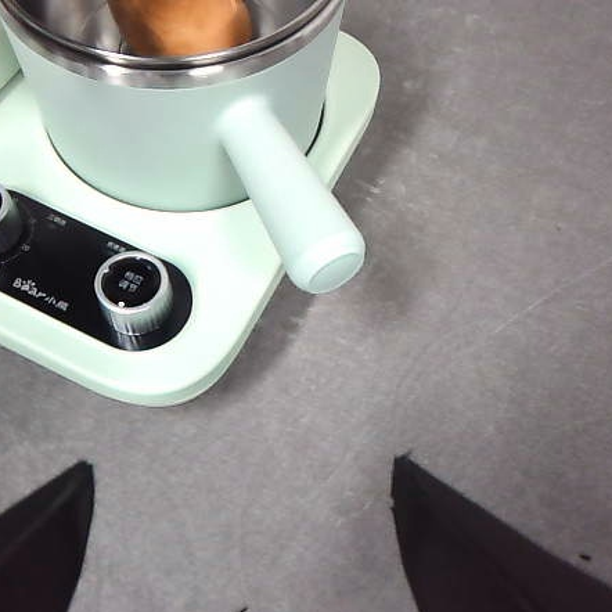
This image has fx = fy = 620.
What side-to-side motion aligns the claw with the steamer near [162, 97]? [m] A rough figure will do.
0.03 m left, approximately.
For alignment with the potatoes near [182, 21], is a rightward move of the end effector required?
No.
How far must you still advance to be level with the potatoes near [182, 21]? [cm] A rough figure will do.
20 cm more.
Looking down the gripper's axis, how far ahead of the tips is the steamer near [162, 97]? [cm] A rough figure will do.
The steamer near [162, 97] is 16 cm ahead.
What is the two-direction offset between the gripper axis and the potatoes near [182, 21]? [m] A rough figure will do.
Go 0.03 m left and 0.10 m up.
